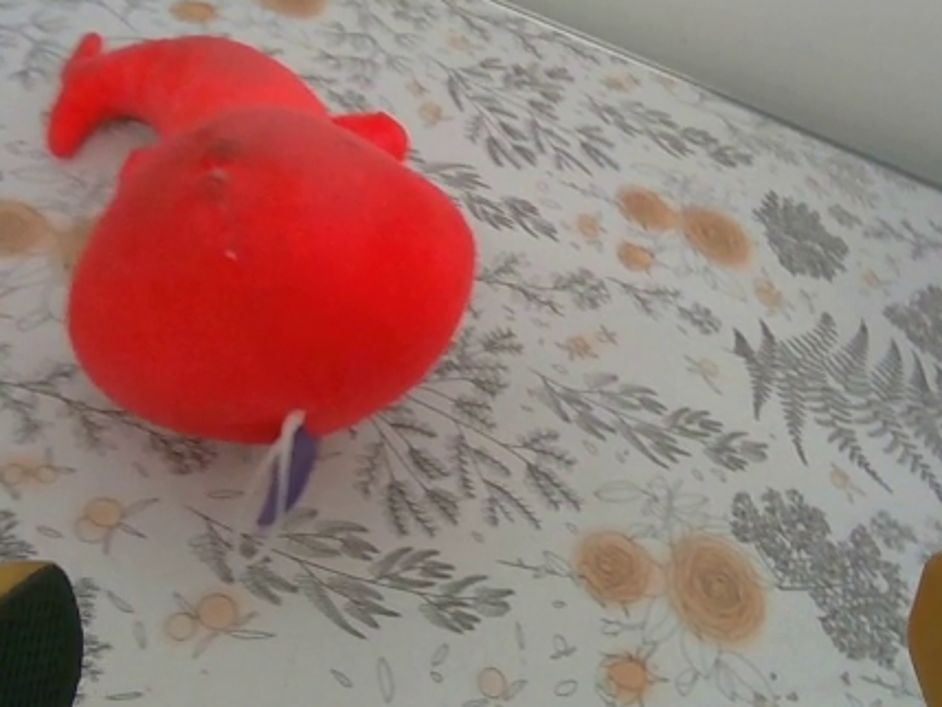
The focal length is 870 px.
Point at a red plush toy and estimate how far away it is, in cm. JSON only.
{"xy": [253, 271], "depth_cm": 23.4}
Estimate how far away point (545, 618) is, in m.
0.297
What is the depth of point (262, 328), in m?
0.234
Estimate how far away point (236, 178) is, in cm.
24.5
